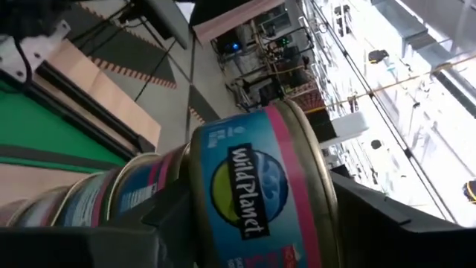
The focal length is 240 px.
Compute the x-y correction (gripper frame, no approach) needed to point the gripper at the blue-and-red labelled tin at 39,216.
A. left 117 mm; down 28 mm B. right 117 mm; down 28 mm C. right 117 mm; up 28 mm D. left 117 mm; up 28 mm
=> A. left 117 mm; down 28 mm
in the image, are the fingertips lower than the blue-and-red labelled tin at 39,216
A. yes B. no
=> B. no
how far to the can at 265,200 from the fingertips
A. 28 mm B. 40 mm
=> A. 28 mm
